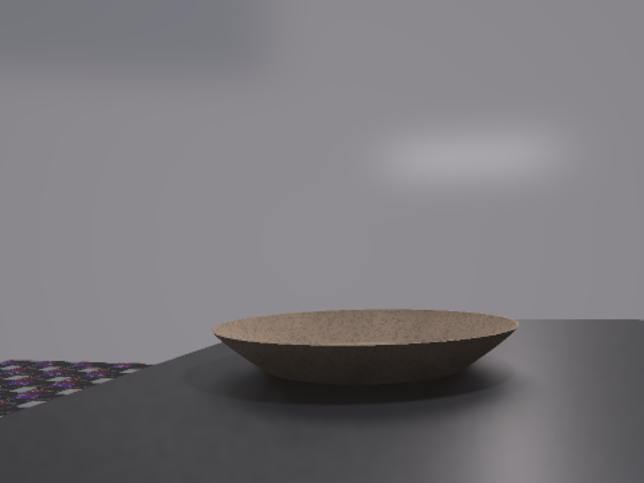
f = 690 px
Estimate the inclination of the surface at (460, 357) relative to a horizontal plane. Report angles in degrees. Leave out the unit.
38
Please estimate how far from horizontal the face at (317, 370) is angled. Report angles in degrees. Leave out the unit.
36
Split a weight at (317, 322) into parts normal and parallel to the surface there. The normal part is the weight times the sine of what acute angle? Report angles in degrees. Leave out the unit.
49
